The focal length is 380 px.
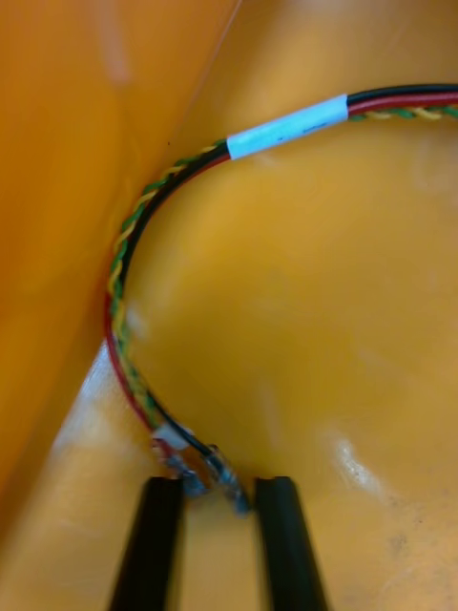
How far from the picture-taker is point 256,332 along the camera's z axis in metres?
0.09

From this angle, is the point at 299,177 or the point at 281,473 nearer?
the point at 299,177

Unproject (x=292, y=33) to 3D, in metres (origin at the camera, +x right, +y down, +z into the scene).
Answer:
(0.014, -0.054, 0.074)

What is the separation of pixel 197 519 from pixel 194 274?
0.242 ft

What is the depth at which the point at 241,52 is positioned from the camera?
2.93 inches

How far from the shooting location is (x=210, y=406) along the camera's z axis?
0.10 meters

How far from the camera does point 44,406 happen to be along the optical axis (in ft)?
0.31

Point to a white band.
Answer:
(287, 127)

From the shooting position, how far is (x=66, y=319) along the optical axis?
81mm

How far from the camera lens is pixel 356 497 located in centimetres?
10.8

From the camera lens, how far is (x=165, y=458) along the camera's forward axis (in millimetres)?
102

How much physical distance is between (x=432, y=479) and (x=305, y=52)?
0.373 ft

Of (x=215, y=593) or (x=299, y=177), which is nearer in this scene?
(x=299, y=177)

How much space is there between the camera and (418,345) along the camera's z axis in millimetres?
94

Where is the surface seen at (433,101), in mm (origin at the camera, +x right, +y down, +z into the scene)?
(43, -41, 76)

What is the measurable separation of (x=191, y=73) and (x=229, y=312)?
5.1cm

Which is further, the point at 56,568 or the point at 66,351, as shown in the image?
the point at 56,568

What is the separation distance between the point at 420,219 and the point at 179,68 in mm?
60
